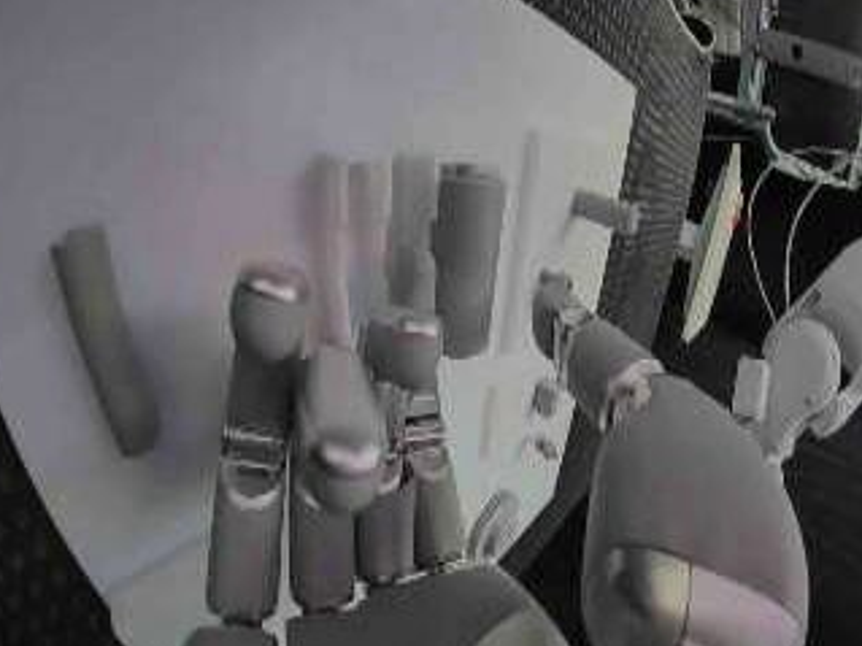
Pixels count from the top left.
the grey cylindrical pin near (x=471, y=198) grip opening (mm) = 23
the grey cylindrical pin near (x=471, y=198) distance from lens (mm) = 123
